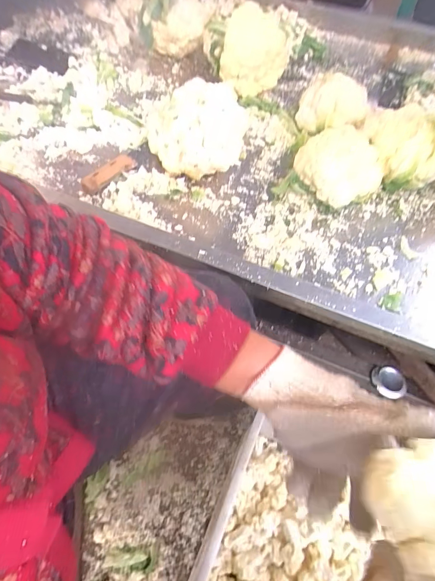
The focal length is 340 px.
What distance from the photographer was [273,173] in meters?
0.73

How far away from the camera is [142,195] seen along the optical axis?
656 millimetres

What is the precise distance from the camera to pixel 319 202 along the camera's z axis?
2.232 feet

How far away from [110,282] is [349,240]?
1.605 ft

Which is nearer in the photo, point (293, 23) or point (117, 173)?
point (117, 173)

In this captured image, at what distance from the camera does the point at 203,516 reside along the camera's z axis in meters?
0.71

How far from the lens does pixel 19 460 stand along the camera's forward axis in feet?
0.70

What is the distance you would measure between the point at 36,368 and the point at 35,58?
93.8 centimetres

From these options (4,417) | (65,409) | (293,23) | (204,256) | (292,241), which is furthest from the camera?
(293,23)

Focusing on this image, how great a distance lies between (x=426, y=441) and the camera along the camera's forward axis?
0.25 metres

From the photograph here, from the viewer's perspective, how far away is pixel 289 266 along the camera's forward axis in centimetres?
59.2

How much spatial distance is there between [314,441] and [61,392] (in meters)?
0.26

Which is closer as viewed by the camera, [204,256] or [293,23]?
[204,256]

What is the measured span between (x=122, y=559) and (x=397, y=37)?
5.240 ft

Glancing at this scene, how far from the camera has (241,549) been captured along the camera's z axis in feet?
2.11

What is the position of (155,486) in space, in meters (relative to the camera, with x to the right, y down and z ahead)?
(-0.133, 0.419, 0.736)

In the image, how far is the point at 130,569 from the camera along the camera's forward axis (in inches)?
25.84

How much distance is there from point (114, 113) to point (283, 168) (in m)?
0.40

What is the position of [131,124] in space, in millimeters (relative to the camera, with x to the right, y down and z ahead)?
(-190, -367, 758)

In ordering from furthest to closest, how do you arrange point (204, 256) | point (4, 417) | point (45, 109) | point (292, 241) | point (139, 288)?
point (45, 109), point (292, 241), point (204, 256), point (139, 288), point (4, 417)

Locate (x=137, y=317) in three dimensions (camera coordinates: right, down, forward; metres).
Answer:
(-0.070, 0.024, 0.302)

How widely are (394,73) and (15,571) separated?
131.0 centimetres

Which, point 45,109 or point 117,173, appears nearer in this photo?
point 117,173
